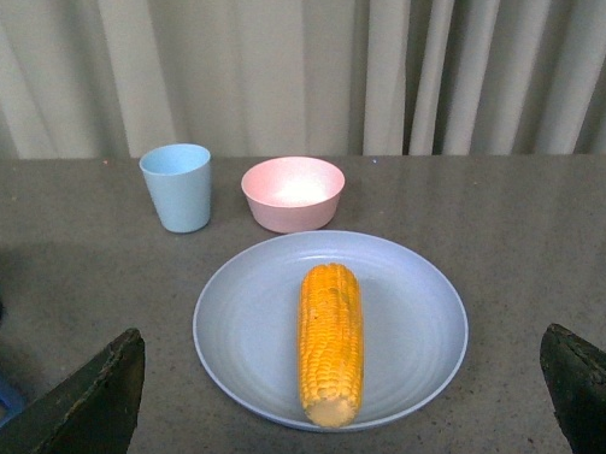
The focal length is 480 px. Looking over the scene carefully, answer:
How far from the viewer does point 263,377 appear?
37.2 centimetres

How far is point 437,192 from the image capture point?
62.8 centimetres

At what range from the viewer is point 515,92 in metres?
0.669

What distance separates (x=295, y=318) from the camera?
0.424 meters

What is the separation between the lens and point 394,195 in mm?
623

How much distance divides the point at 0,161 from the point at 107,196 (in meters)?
0.229

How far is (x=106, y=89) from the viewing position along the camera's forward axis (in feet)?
2.282

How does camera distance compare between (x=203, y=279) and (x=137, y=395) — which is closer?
(x=137, y=395)

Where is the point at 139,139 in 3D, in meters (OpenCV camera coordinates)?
(-0.244, -0.131, 0.712)

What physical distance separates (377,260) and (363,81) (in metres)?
0.319

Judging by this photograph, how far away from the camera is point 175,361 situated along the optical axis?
39.3cm

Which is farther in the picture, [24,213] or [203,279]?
[24,213]

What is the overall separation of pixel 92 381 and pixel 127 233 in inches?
19.91

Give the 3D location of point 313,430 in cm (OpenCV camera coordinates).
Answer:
(0.8, 14.4, 33.6)

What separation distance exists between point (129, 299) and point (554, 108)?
632 millimetres

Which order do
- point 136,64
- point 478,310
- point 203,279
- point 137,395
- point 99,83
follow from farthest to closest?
point 99,83 → point 136,64 → point 203,279 → point 478,310 → point 137,395

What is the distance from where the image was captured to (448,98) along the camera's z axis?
681 mm

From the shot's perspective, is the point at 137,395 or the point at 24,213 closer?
the point at 137,395

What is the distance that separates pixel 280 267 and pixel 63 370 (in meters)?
0.208

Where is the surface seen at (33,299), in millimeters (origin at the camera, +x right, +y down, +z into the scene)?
(-261, 70, 460)

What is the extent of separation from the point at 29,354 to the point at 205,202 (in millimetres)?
232

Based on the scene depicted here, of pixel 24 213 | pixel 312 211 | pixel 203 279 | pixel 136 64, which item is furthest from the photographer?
pixel 136 64

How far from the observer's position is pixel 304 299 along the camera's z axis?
388 millimetres
